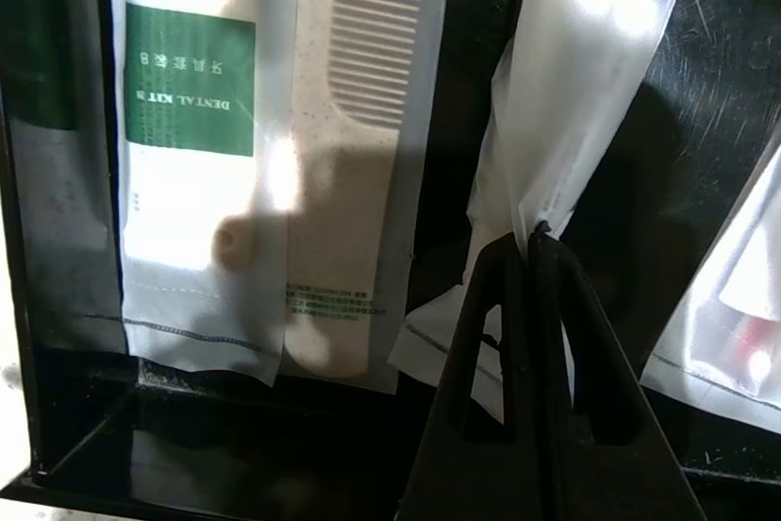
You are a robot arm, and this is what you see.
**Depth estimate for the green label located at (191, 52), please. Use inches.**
About 4.9in.

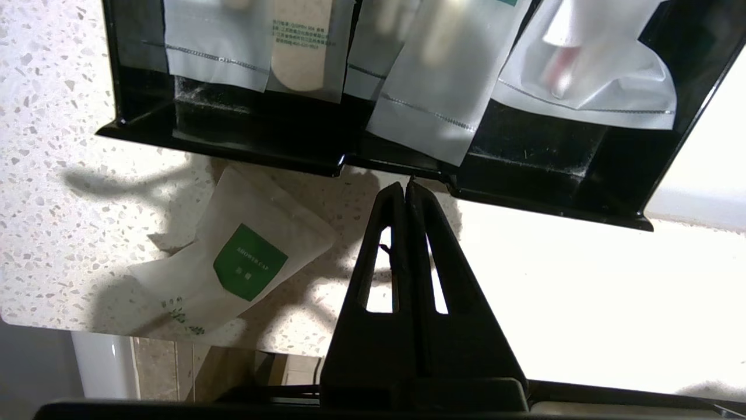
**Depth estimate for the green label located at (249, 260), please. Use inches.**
About 6.8in.

